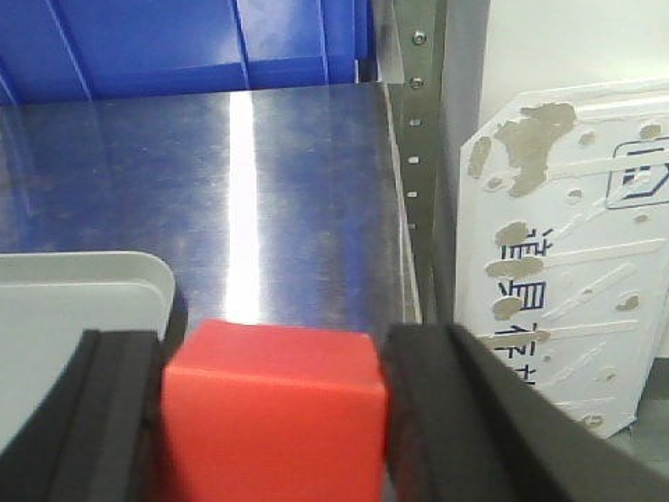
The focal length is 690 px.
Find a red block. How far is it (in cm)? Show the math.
Location: (273, 412)
Opposite edges: (163, 431), (382, 440)
Size in pixels = √((382 − 163)² + (440 − 431)²) = 219 px
Physical size ≈ 3.2 cm
Depth = focal length × physical size ÷ size in pixels = 690 × 3.2 ÷ 219 = 10.1 cm
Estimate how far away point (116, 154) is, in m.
0.505
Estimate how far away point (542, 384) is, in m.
1.073
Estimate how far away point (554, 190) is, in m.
0.851
